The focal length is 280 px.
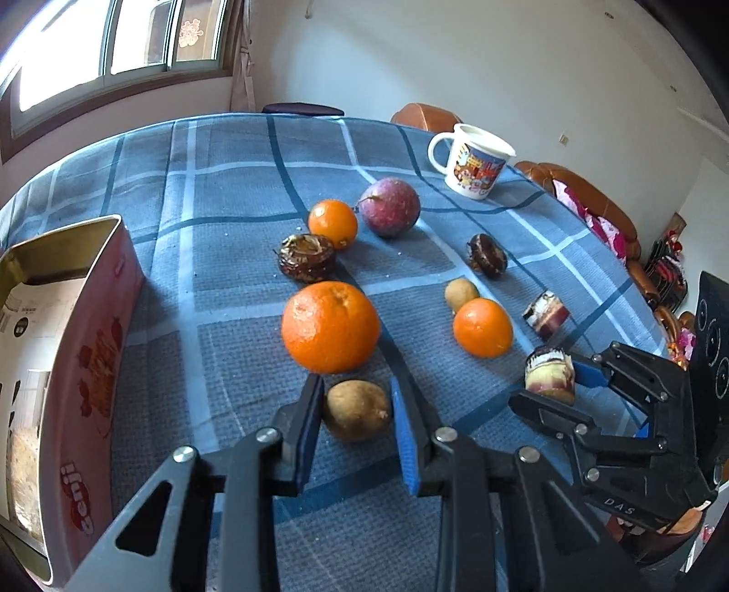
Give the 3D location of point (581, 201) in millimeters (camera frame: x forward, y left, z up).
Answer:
(1735, -2017, 983)

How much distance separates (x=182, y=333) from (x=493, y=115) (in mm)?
2698

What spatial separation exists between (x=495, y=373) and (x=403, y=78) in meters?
2.455

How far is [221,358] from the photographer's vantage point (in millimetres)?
126

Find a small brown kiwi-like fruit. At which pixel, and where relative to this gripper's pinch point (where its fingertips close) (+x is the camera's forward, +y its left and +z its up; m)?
(357, 410), offset (-0.029, -0.001, -0.003)

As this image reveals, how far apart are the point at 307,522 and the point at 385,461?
0.045 metres

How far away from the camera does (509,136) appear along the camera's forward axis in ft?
6.142

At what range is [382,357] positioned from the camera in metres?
0.151

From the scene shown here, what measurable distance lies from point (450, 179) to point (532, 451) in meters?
0.406

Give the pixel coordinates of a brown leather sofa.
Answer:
[587, 201]

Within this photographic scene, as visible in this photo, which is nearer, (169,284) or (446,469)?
(446,469)

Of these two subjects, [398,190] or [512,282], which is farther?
[512,282]

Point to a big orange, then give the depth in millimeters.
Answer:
[330, 325], 118 millimeters

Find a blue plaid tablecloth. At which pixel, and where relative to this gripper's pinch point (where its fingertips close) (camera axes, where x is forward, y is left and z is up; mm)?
(219,191), offset (97, 131, 150)

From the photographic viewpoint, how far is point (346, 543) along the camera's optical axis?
83 millimetres

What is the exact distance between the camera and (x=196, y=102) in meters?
1.193

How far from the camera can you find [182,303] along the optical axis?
140 millimetres

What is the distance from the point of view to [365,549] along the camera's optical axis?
82 millimetres

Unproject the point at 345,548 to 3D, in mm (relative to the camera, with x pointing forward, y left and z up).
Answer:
(81, 4, -95)

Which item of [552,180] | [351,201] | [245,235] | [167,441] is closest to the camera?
[167,441]

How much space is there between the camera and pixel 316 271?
0.169 m

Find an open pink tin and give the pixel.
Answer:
(68, 346)
